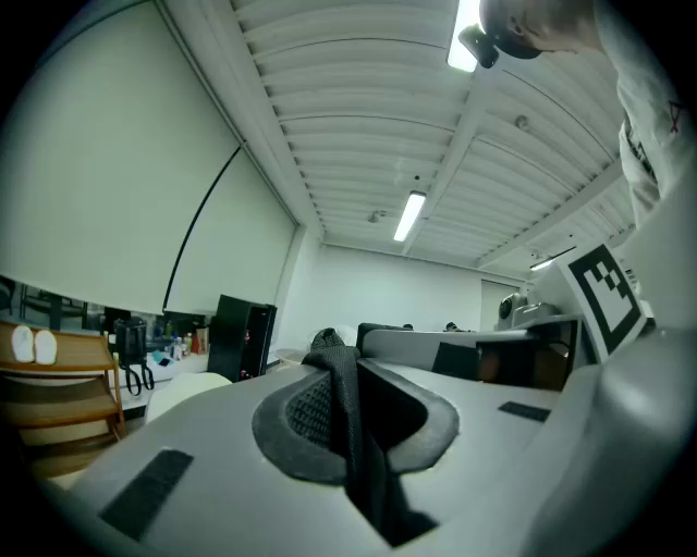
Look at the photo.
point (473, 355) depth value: 0.07 m.
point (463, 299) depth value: 3.31 m.
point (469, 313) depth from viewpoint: 3.21 m.
